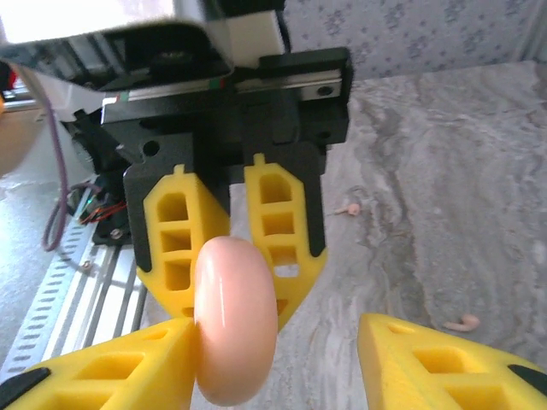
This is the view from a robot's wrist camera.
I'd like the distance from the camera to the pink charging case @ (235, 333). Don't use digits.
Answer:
eighty-two millimetres
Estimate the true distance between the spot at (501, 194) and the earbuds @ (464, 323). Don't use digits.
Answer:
two hundred seven millimetres
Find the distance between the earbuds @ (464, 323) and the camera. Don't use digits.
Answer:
three hundred twenty-one millimetres
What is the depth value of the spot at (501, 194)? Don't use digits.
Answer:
four hundred thirty-five millimetres
